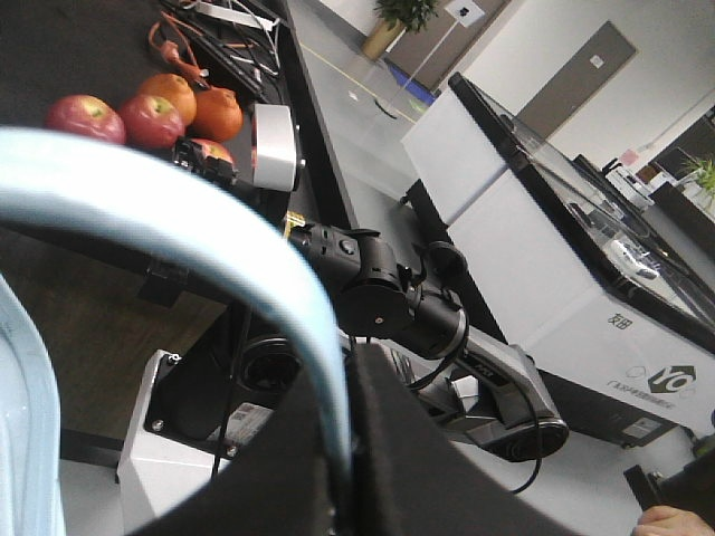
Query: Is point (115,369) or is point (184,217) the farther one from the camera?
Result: Point (115,369).
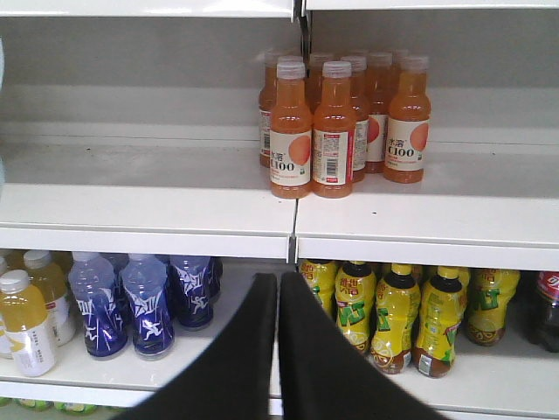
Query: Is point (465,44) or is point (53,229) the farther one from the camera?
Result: Point (465,44).
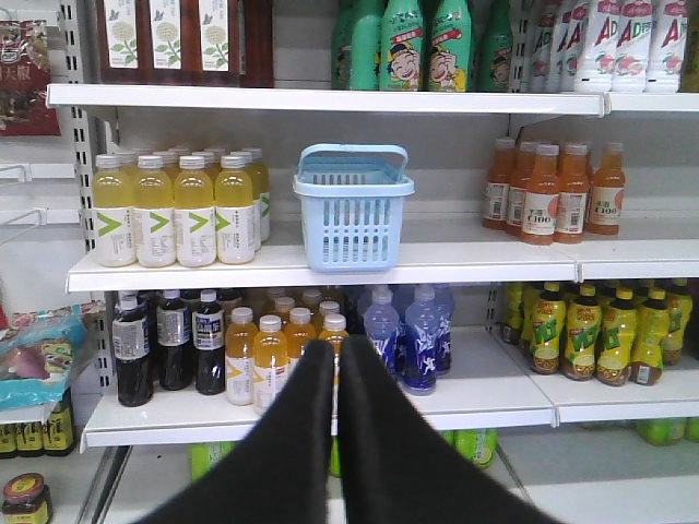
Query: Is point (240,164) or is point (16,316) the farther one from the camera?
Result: Point (16,316).
